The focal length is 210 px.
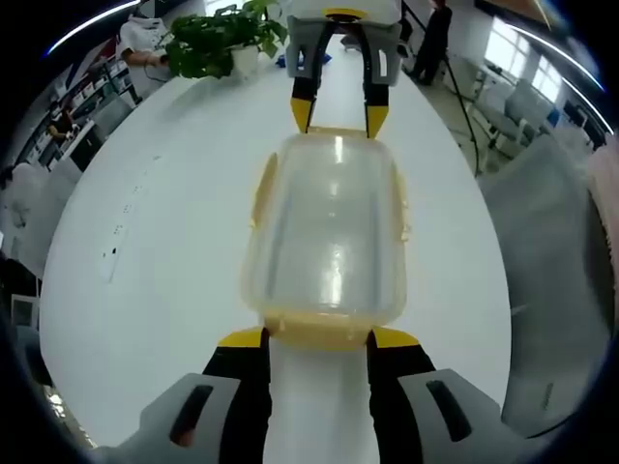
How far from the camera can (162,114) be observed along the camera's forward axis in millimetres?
428

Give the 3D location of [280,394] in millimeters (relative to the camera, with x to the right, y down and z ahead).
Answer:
(-32, 149, 142)

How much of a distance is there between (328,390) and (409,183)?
0.862 ft

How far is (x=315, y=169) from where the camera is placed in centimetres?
23.4

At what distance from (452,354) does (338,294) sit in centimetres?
14.4

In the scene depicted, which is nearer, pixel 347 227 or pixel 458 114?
pixel 347 227

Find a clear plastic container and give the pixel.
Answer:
(329, 227)

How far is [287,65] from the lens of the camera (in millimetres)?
146

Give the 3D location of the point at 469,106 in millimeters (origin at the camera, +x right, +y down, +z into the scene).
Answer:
(2063, -1682, 1769)

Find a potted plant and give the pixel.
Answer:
[208,43]

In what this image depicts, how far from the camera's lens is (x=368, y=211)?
0.684 feet

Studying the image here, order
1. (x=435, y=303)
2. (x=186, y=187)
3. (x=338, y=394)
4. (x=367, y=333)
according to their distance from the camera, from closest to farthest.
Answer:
(x=367, y=333) → (x=338, y=394) → (x=435, y=303) → (x=186, y=187)

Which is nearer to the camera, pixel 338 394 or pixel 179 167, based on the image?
pixel 338 394

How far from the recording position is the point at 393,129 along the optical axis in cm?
31.6

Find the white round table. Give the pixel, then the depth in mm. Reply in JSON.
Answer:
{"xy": [145, 242], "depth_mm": 218}

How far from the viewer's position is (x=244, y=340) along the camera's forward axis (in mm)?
86

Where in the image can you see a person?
(145, 43)

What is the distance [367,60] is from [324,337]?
0.22 metres

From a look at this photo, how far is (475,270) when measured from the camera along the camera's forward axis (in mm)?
192

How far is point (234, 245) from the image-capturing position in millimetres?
215

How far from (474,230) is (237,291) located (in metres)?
0.30
